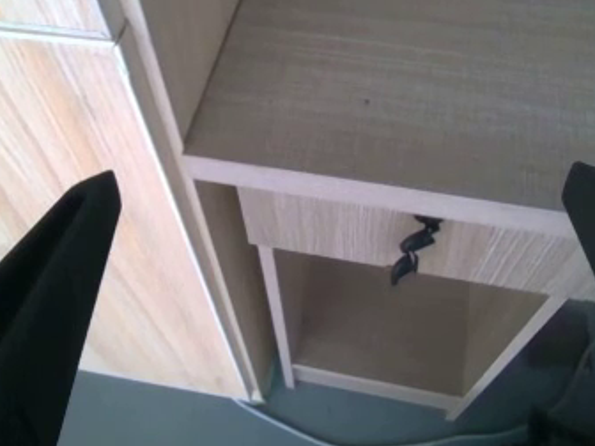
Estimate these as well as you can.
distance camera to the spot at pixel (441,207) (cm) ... 39.1
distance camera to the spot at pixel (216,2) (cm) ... 42.0
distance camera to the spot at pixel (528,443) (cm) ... 98.9
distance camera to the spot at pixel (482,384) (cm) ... 80.4
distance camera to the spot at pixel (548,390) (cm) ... 102.6
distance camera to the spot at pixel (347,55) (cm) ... 44.5
